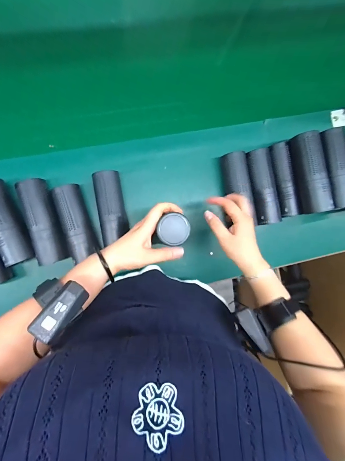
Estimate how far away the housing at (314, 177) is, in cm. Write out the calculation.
Edges: (302, 133), (319, 213)
Physical size ≈ 16.8 cm
Apparent size = sqrt((319 - 302)^2 + (213 - 133)^2) = 82 px
Focal length ≈ 240 px
Depth = focal length * physical size / apparent size = 240 * 16.8 / 82 = 49.2 cm
